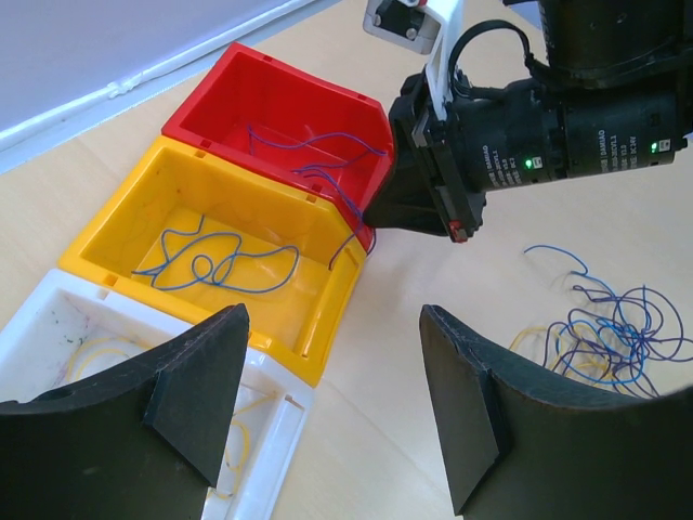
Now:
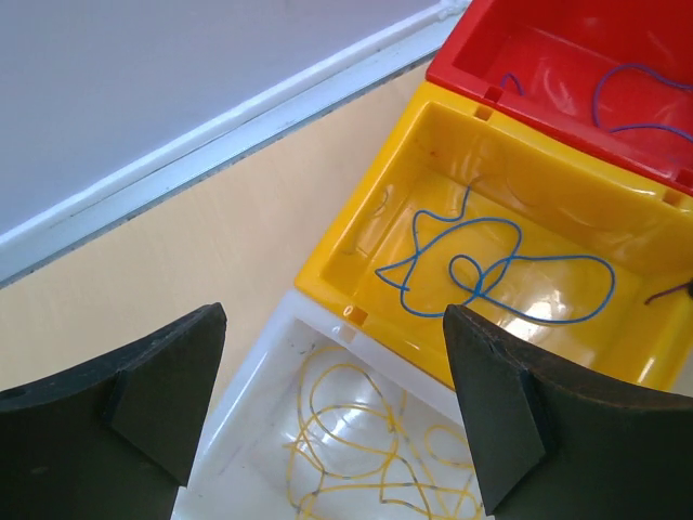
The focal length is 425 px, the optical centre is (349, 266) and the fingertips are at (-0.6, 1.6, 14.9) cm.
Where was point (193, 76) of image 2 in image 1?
out of view
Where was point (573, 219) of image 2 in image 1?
[271, 227]
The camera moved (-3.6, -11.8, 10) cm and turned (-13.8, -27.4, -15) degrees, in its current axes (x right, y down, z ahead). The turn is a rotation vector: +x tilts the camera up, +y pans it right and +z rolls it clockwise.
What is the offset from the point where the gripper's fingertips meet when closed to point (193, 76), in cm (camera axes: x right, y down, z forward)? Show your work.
Same point in image 1: out of view, so can't triangulate
Depth by eye ≈ 26.6 cm
Right of the camera ≈ -9.9 cm
Down from the camera ≈ -12.0 cm
From the fingertips = (right, down, depth) - fingertips = (-9.9, -12.0, 26.6) - (-0.6, 1.6, 14.9) = (-9.3, -13.6, 11.7) cm
Would the fingertips close on that exact spot? no
